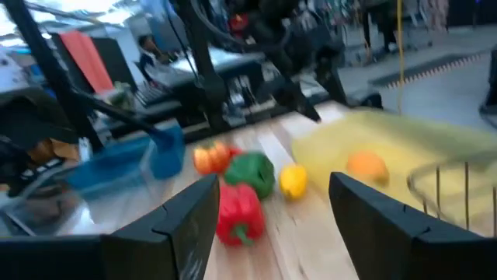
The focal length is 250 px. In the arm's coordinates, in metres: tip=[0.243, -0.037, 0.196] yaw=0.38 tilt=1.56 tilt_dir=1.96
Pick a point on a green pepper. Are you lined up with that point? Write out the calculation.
Green pepper: pixel (251, 169)
Spot straight below the gripper: below the image
Gap right in the image ≈ -0.045 m
Gap up in the image ≈ 0.268 m
Image right, in the arm's axes = (cos(yaw), sin(yaw)) = (cos(0.38), sin(0.38)) = (0.929, 0.371)
Image up, in the arm's axes = (-sin(yaw), cos(yaw)) = (-0.371, 0.929)
Move = gap right × image right + gap up × image up = -0.045 × (0.929, 0.371) + 0.268 × (-0.371, 0.929) = (-0.141, 0.232) m
Target = tip + move = (0.243, -0.037) + (-0.141, 0.232) = (0.102, 0.195) m
Distance to move = √((-0.141)² + 0.232²) = 0.271 m
Lined up (within 0.02 m)? 0.271 ≥ 0.02, so no
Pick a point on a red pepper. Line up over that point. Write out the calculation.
Red pepper: pixel (241, 218)
Spot straight below the gripper: below the image
Gap right in the image ≈ -0.061 m
Gap up in the image ≈ 0.171 m
Image right, in the arm's axes = (cos(yaw), sin(yaw)) = (cos(0.38), sin(0.38)) = (0.929, 0.371)
Image up, in the arm's axes = (-sin(yaw), cos(yaw)) = (-0.371, 0.929)
Move = gap right × image right + gap up × image up = -0.061 × (0.929, 0.371) + 0.171 × (-0.371, 0.929) = (-0.120, 0.136) m
Target = tip + move = (0.243, -0.037) + (-0.120, 0.136) = (0.123, 0.099) m
Distance to move = √((-0.120)² + 0.136²) = 0.181 m
Lined up before moving (within 0.02 m)? 0.181 ≥ 0.02, so no
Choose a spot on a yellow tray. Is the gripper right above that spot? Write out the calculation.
Yellow tray: pixel (413, 143)
Spot straight below the gripper: below the image
Gap right in the image ≈ 0.239 m
Gap up in the image ≈ 0.315 m
Image right, in the arm's axes = (cos(yaw), sin(yaw)) = (cos(0.38), sin(0.38)) = (0.929, 0.371)
Image up, in the arm's axes = (-sin(yaw), cos(yaw)) = (-0.371, 0.929)
Move = gap right × image right + gap up × image up = 0.239 × (0.929, 0.371) + 0.315 × (-0.371, 0.929) = (0.105, 0.381) m
Target = tip + move = (0.243, -0.037) + (0.105, 0.381) = (0.348, 0.344) m
Distance to move = √(0.105² + 0.381²) = 0.395 m
Lined up (within 0.02 m)? 0.395 ≥ 0.02, so no
